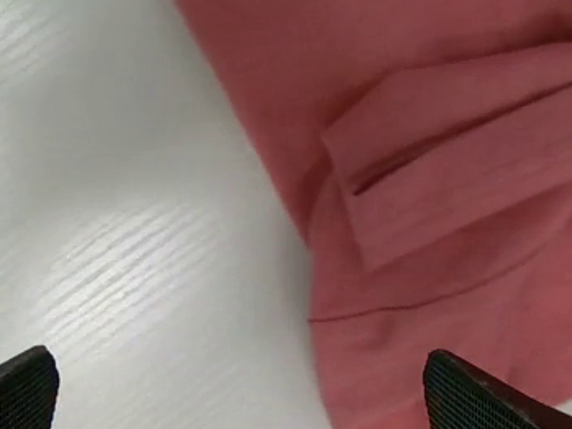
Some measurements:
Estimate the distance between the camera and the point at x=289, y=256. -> 246 mm
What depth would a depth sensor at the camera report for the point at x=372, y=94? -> 233 mm
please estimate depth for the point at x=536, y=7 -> 242 mm
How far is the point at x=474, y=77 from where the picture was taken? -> 239 mm
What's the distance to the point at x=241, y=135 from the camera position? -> 227 mm
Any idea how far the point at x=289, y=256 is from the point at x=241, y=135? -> 50 mm
